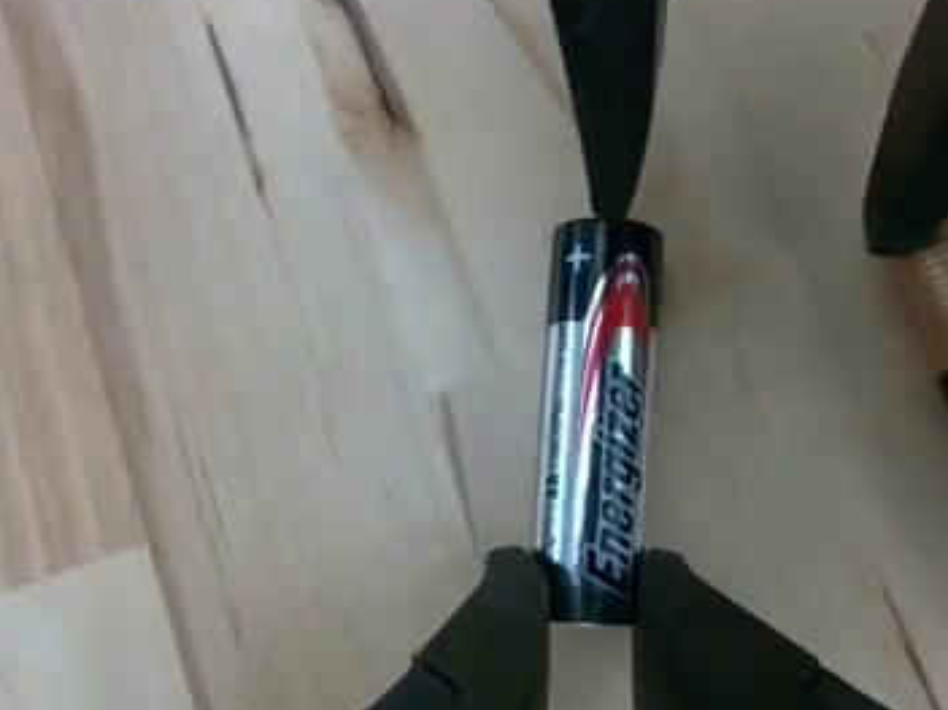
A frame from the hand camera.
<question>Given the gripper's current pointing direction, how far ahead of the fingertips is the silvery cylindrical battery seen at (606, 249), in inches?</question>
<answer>approximately 0.4 inches</answer>
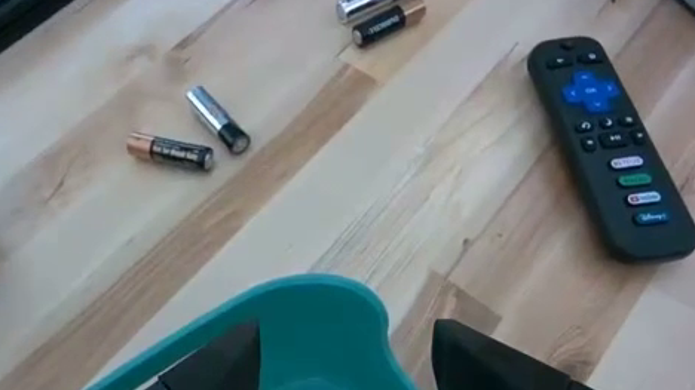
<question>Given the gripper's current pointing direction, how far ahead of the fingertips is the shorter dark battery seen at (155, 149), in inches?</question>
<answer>approximately 7.0 inches</answer>
